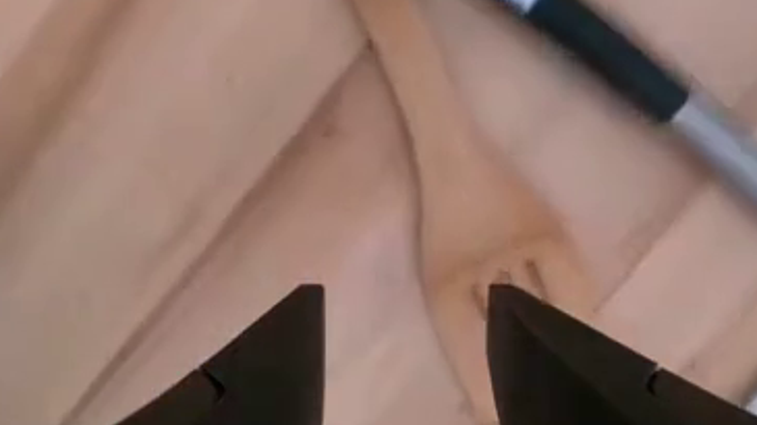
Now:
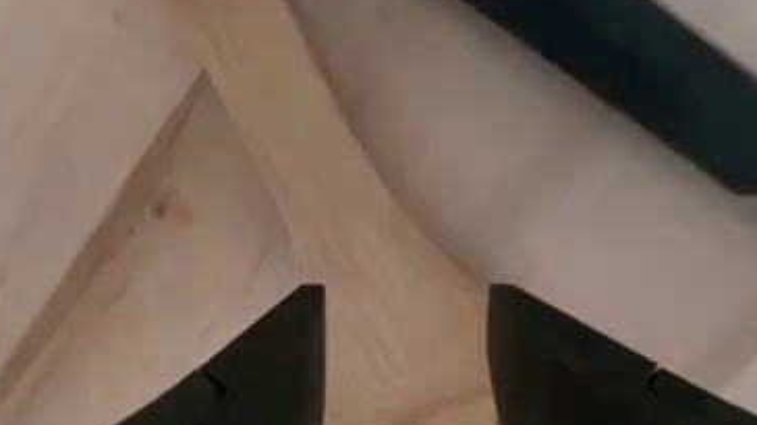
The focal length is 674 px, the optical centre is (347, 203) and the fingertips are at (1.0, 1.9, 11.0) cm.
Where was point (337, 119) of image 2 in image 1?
[446, 81]
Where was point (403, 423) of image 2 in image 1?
[474, 262]
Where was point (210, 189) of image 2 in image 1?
[359, 123]
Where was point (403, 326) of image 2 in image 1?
[478, 203]
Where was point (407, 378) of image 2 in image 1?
[478, 234]
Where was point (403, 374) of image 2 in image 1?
[476, 231]
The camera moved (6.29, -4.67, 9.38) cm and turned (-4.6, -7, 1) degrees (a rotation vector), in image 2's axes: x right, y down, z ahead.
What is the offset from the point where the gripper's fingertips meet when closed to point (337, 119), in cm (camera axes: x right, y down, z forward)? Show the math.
Same point in image 1: (446, 81)
Lens distortion: small
Without the rotation = (446, 81) rotated by (4.6, 7, -1) degrees = (532, 18)
Parallax in x = 532 − 337 = 195 px
Pixels from centre = 532 − 347 = 185 px
Depth = (focal length × move right − pixels from centre × move ahead) / parallax = (674 × 6.29 − 185 × 9.38) / 195 = (4239.46 − 1735.3) / 195 = 2504.16 / 195 = 12.8 cm
Right of the camera = (x − centre x) × depth / focal length = (337 − 347) × 12.8 / 674 = -0.2 cm
Down from the camera = (y − centre y) × depth / focal length = (119 − 203) × 12.8 / 674 = -1.6 cm
From the fingertips = (right, down, depth) − fingertips = (-0.2, -1.6, 12.8) − (1.0, 1.9, 11.0) = (-1.2, -3.5, 1.8) cm
Is that point where the fingertips would close? no
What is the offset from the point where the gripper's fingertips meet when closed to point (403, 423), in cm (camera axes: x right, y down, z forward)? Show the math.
Same point in image 1: (474, 262)
Lens distortion: small
Without the rotation = (474, 262) rotated by (4.6, 7, -1) degrees = (562, 206)
Parallax in y = 206 − 423 = -217 px
Pixels from centre = 206 − 203 = 3 px
Depth = (focal length × move down − pixels from centre × move ahead) / parallax = (674 × (-4.67) − 3 × 9.38) / (-217) = (-3147.58 − 28.14) / (-217) = -3175.72 / (-217) = 14.6 cm
Right of the camera = (x − centre x) × depth / focal length = (403 − 347) × 14.6 / 674 = 1.2 cm
Down from the camera = (y − centre y) × depth / focal length = (423 − 203) × 14.6 / 674 = 4.8 cm
From the fingertips = (right, down, depth) − fingertips = (1.2, 4.8, 14.6) − (1.0, 1.9, 11.0) = (0.2, 2.9, 3.6) cm
Is that point where the fingertips would close? no
